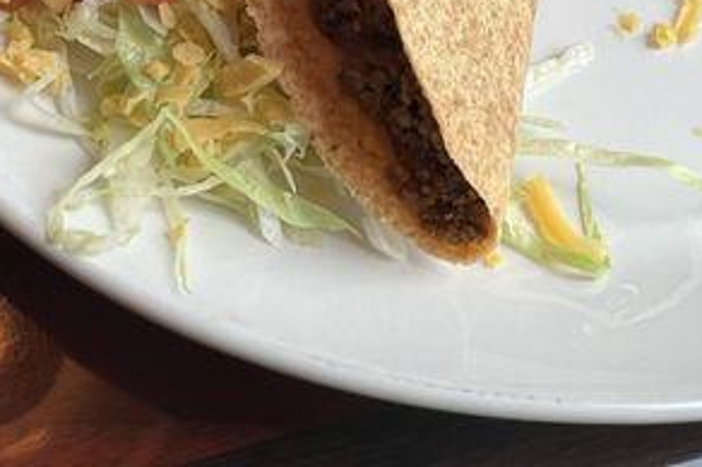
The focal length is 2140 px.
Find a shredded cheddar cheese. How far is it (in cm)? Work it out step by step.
Position in the image: (554, 217)
Edge pixels: (525, 181), (585, 253)
Apparent size = √((585 − 525)² + (253 − 181)²) = 94 px
True size ≈ 2.0 cm
Distance = focal length × true size ÷ apparent size = 2140 × 2.0 ÷ 94 = 45.5 cm
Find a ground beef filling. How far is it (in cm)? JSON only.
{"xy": [371, 15], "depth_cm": 45.8}
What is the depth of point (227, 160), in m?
0.438
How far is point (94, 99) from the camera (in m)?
0.445
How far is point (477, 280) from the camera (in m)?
0.436
